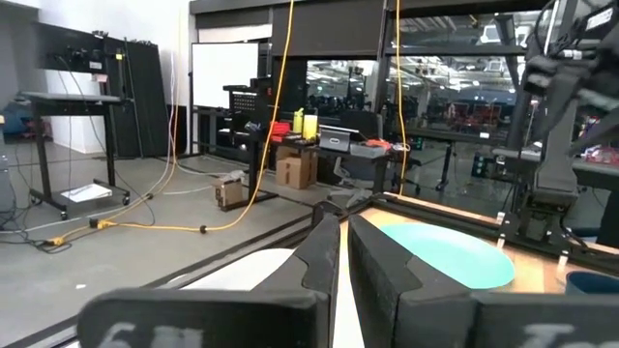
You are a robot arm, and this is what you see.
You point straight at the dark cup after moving 12.0 in right and 7.2 in down.
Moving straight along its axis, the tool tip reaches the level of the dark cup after 7.8 in.
